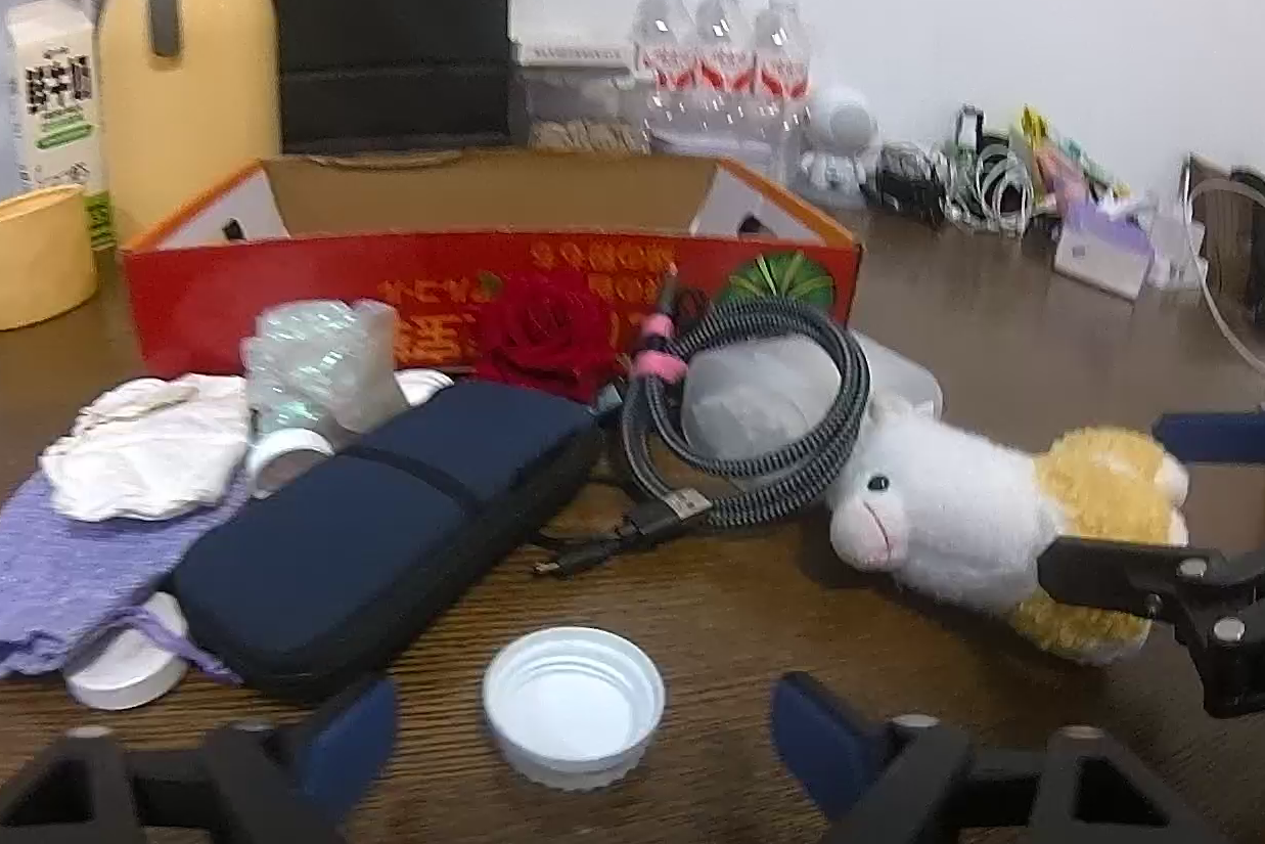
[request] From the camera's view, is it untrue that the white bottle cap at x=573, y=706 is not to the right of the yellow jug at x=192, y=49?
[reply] yes
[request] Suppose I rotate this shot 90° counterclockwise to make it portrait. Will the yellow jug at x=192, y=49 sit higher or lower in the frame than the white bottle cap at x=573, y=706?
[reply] lower
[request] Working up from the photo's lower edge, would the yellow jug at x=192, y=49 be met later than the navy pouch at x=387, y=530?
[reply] yes
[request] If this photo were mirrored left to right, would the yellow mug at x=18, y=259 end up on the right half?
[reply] yes
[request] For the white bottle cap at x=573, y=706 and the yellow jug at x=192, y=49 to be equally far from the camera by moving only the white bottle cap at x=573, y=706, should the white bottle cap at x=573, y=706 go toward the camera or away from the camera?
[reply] away from the camera
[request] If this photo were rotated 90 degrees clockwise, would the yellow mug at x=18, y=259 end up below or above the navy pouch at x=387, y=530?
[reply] above
